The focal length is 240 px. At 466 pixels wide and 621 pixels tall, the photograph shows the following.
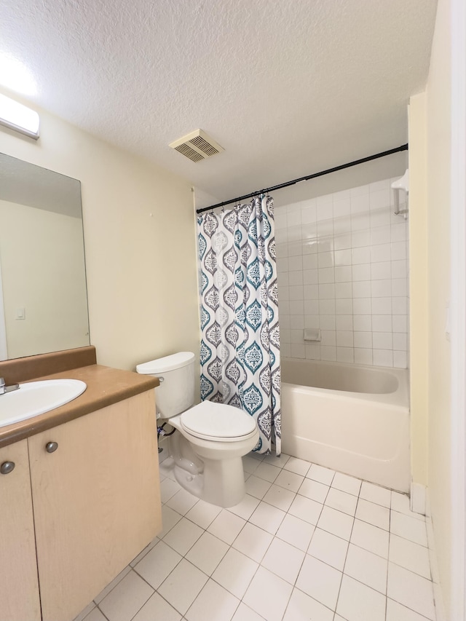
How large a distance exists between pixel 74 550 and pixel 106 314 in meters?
1.02

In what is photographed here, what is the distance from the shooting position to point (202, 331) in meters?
2.00

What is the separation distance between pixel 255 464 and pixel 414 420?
1.01 metres

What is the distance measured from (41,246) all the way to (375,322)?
2.42 meters

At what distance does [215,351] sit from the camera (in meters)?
1.95

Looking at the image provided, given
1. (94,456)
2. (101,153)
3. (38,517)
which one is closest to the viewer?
(38,517)

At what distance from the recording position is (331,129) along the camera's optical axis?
1.42m

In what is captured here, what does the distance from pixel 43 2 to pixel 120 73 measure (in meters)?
0.28

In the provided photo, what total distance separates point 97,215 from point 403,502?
233 centimetres

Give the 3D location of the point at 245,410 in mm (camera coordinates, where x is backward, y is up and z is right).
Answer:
(-1729, -711, 91)

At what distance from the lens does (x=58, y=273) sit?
125 cm

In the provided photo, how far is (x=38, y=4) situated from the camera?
77 cm

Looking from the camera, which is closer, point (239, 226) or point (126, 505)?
point (126, 505)

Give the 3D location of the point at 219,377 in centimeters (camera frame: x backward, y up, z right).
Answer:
(-196, -54, -11)

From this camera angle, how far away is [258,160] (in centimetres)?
172

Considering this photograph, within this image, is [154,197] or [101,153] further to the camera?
[154,197]

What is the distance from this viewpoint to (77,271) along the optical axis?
131 cm

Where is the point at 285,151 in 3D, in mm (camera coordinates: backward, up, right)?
(-1627, 1069, 349)

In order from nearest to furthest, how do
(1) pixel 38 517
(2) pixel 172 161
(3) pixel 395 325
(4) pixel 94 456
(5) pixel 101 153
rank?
(1) pixel 38 517
(4) pixel 94 456
(5) pixel 101 153
(2) pixel 172 161
(3) pixel 395 325

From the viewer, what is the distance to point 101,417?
865mm

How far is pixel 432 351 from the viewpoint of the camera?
106 cm

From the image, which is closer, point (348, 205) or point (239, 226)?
point (239, 226)

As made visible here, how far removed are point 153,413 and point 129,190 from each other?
53.4 inches
